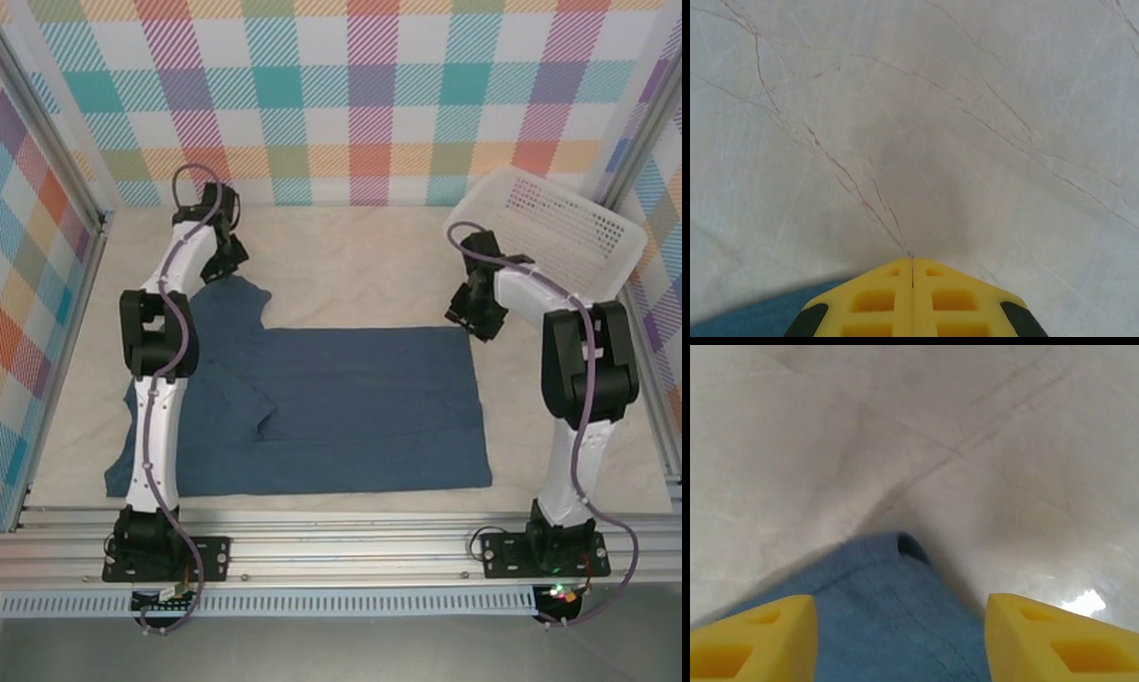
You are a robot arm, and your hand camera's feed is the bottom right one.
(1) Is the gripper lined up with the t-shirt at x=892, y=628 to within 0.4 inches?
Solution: No
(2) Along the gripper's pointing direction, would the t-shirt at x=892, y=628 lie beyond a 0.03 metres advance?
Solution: No
